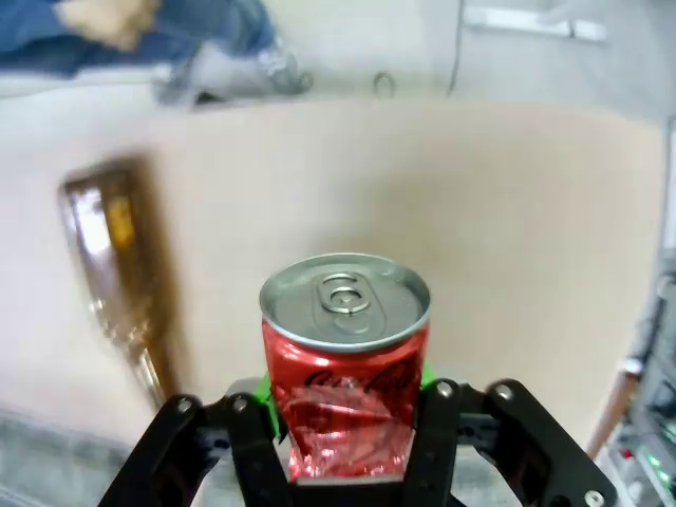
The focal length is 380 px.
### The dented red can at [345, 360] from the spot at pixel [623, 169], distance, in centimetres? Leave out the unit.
19.5

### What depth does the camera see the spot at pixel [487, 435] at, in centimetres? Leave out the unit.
10.1

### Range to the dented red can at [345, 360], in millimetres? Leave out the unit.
100

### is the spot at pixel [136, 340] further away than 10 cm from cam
Yes.

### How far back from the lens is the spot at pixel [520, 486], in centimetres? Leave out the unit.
8.7

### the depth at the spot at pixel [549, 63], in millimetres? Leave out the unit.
860

